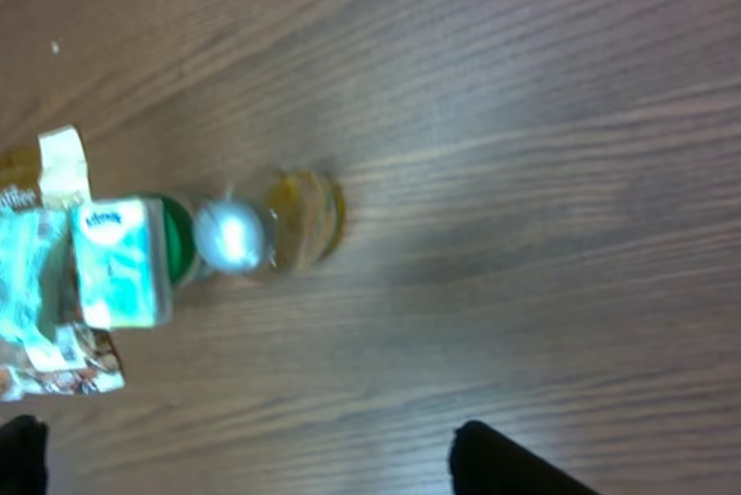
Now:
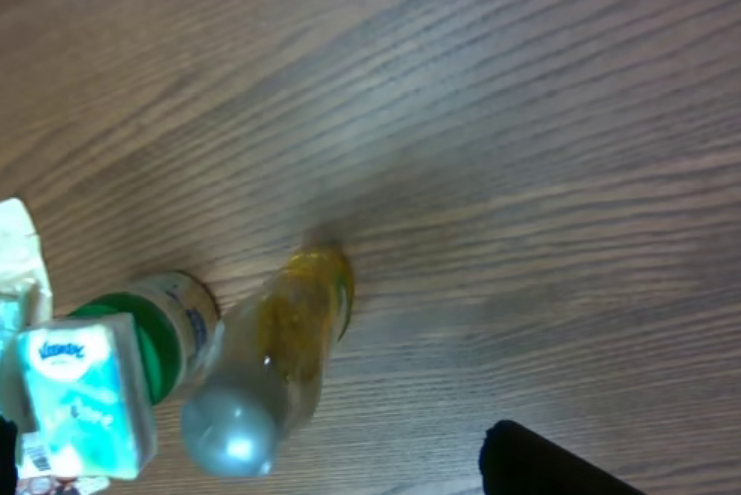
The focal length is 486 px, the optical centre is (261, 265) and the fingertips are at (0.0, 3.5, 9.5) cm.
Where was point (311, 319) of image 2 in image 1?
[298, 193]
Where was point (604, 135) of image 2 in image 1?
[555, 91]
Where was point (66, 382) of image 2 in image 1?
[106, 245]
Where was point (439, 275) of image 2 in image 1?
[416, 205]
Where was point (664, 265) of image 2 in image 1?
[599, 201]
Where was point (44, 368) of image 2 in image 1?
[90, 234]
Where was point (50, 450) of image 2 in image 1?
[86, 303]
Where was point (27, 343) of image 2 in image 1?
[78, 214]
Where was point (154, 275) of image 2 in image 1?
[181, 194]
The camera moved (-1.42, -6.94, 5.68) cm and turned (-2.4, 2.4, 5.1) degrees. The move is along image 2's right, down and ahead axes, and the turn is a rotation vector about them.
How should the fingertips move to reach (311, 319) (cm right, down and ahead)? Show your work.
Same point in image 1: (298, 193)
Lens distortion: small
Corrected for the turn = (298, 193) rotated by (2.4, -2.4, -5.1) degrees = (270, 170)
Disparity in y = 170 − 319 = -149 px
Pixels from centre = 170 − 265 = -95 px
Depth = (focal length × move down − pixels from centre × move ahead) / disparity = (486 × (-6.94) − (-95) × 5.68) / (-149) = (-3372.84 − (-539.6)) / (-149) = -2833.24 / (-149) = 19.0 cm
Right of the camera = (x − centre x) × depth / focal length = (311 − 261) × 19.0 / 486 = 2.0 cm
Down from the camera = (y − centre y) × depth / focal length = (319 − 265) × 19.0 / 486 = 2.1 cm
From the fingertips = (right, down, depth) − fingertips = (2.0, 2.1, 19.0) − (0.0, 3.5, 9.5) = (2.0, -1.4, 9.5) cm
Would closing now pinch that exact spot? no
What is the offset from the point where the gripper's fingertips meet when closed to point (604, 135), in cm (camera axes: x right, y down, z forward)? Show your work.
Same point in image 1: (555, 91)
Lens distortion: small
Corrected for the turn = (555, 91) rotated by (2.4, -2.4, -5.1) degrees = (515, 48)
Disparity in x = 515 − 604 = -89 px
Pixels from centre = 515 − 261 = 254 px
Depth = (focal length × move right − pixels from centre × move ahead) / disparity = (486 × (-1.42) − 254 × 5.68) / (-89) = (-690.12 − 1442.72) / (-89) = -2132.84 / (-89) = 24.0 cm
Right of the camera ≈ 17.2 cm
Down from the camera ≈ -6.5 cm
From the fingertips = (right, down, depth) − fingertips = (17.2, -6.5, 24.0) − (0.0, 3.5, 9.5) = (17.2, -10.0, 14.5) cm
Would closing now pinch that exact spot? no
